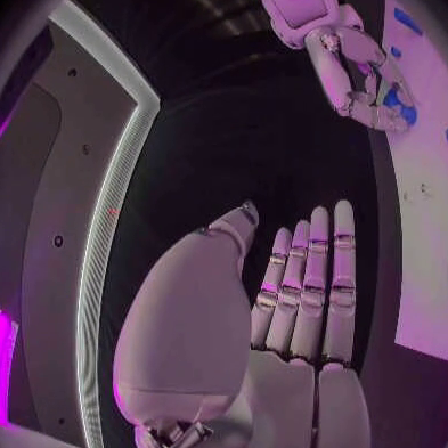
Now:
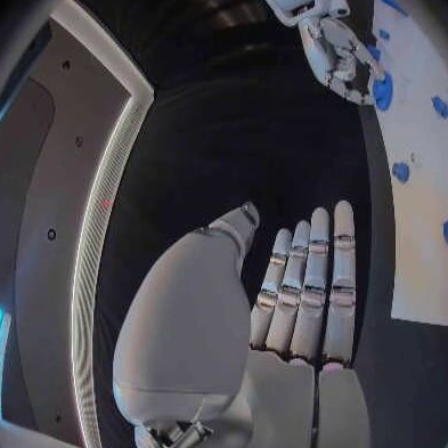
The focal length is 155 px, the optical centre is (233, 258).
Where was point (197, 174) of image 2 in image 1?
[204, 187]
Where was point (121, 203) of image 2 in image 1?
[128, 211]
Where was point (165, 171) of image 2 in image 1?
[172, 182]
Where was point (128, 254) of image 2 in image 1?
[134, 263]
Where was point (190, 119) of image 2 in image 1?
[197, 129]
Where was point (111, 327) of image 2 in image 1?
[116, 334]
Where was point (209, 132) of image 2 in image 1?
[216, 144]
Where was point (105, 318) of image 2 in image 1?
[110, 324]
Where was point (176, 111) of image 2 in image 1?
[182, 120]
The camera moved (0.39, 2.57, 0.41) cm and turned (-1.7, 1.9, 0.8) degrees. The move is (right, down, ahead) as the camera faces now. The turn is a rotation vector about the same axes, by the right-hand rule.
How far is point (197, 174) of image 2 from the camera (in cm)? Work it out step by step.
Match in image 1: (204, 187)
Lens distortion: too large to triangulate
Estimated depth: about 64.4 cm
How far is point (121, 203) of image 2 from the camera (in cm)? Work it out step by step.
Match in image 1: (128, 211)
Lens distortion: too large to triangulate
Estimated depth: about 88.5 cm
